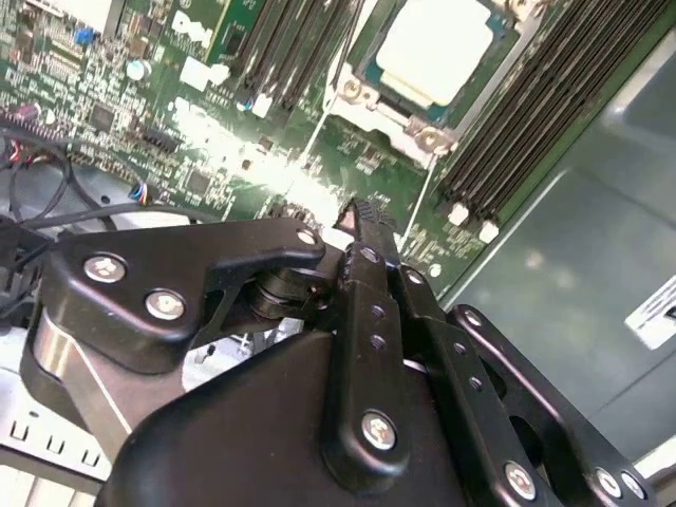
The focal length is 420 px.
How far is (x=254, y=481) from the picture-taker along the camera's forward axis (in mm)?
53

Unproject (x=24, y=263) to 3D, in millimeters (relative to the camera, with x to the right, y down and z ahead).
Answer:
(-139, 5, 185)

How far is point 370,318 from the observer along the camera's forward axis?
0.089m

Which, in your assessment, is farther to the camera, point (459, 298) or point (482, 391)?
point (459, 298)

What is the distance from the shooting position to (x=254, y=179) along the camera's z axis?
23.3 centimetres

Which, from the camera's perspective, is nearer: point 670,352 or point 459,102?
point 670,352

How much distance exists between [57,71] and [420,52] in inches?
7.13

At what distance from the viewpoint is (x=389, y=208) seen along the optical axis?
239 millimetres

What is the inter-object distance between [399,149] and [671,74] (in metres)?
0.125

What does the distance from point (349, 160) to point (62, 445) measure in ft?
0.703

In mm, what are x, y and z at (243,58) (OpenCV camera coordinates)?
(-44, -92, 199)

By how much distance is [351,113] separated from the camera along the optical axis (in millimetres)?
211

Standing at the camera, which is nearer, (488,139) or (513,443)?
(513,443)

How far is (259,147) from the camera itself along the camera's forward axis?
0.225 m

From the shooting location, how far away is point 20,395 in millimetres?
204

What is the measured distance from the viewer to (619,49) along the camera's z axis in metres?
0.196

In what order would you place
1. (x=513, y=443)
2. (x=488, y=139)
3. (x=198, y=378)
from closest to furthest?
(x=513, y=443) → (x=198, y=378) → (x=488, y=139)

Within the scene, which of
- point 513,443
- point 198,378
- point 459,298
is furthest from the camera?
point 459,298

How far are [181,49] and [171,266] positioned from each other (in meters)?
0.168

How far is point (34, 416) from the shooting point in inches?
8.26

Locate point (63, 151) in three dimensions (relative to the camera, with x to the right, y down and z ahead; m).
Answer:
(-0.148, -0.054, 0.225)

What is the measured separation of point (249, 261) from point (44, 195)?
22.5 cm

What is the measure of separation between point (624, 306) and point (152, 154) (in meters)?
0.231
